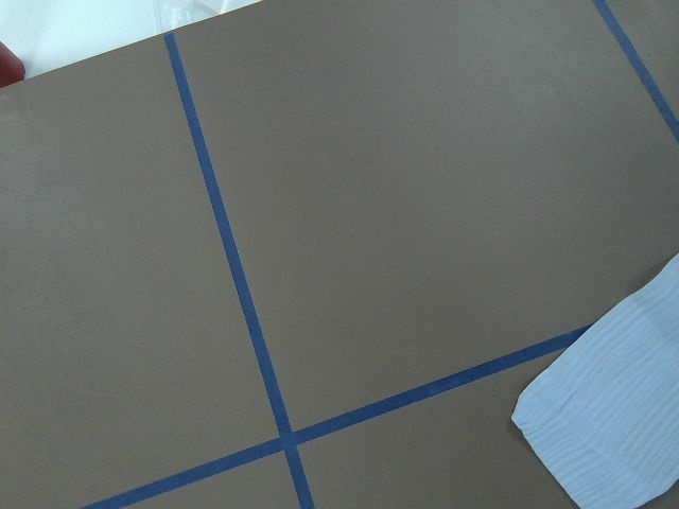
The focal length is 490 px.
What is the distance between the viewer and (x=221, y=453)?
1.248 feet

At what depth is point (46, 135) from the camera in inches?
18.10

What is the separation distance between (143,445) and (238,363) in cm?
9.5

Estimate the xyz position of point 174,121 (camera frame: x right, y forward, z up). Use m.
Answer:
(-0.153, 0.456, 0.126)

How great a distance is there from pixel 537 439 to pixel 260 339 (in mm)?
226

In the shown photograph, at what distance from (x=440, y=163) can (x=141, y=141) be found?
27.2 centimetres

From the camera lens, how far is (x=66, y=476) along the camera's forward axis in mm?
382

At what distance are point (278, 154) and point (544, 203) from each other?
0.768 ft

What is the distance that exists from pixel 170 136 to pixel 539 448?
1.330 feet

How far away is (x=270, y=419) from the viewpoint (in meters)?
0.385

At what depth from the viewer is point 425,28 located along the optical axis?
0.467m

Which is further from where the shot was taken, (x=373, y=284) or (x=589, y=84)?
(x=589, y=84)

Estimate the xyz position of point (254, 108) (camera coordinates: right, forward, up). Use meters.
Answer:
(-0.079, 0.455, 0.137)

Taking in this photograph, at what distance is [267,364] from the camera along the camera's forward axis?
1.299 feet

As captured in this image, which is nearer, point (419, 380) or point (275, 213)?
point (419, 380)

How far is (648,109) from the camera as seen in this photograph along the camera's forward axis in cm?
43.3

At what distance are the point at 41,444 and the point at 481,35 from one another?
1.699 feet

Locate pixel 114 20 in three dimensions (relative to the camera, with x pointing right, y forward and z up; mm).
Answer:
(-277, 603, 290)

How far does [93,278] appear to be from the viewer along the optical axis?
422 mm

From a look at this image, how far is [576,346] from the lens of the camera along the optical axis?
385 millimetres
